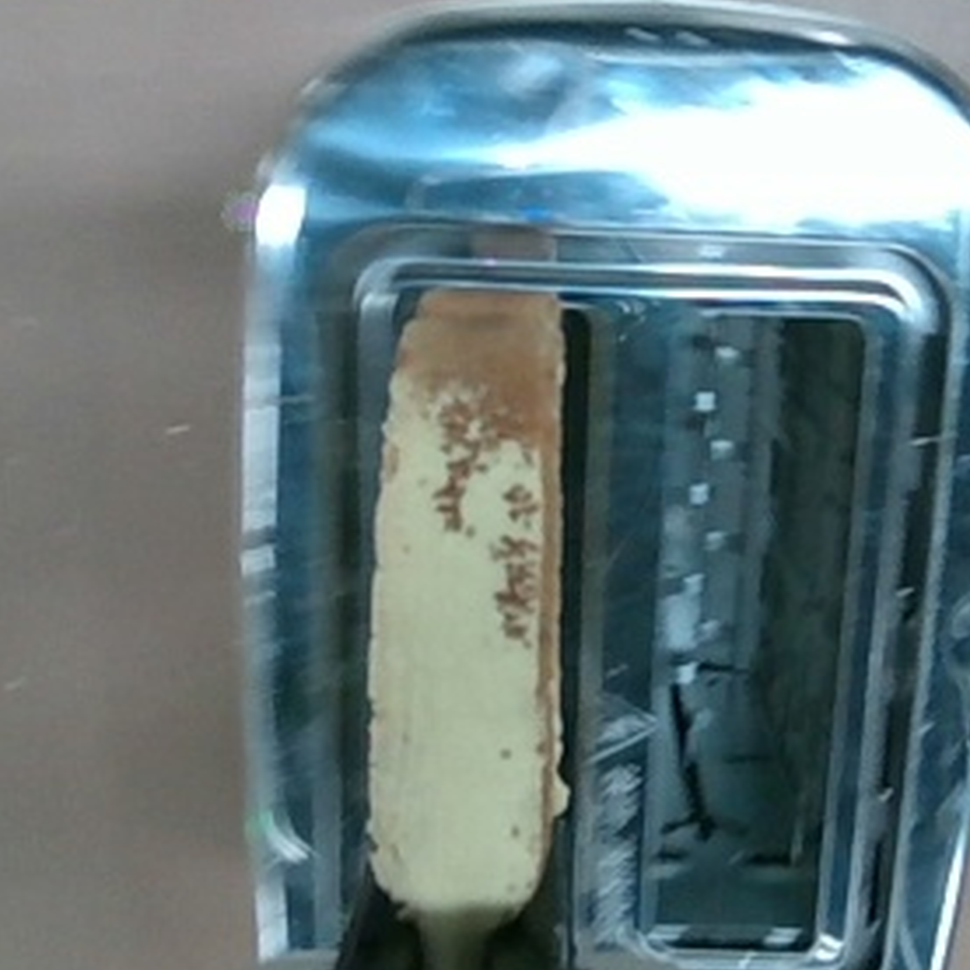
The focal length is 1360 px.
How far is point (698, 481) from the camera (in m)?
0.283
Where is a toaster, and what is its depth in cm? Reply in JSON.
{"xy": [625, 152], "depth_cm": 25.2}
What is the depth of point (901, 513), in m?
0.273
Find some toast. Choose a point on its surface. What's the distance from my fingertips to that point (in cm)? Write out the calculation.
Where the fingertips would meet: pixel (472, 894), depth ≈ 16.4 cm
Toast: pixel (474, 611), depth ≈ 12.0 cm
Forward = object depth − fingertip depth = 12.0 − 16.4 = -4.4 cm
Right of the fingertips ≈ 0.3 cm
Down from the fingertips ≈ -4.1 cm
Distance = √(forward² + right² + down²) = √((-4.4)² + 0.3² + (-4.1)²) = 6.0 cm
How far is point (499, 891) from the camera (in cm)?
12.7
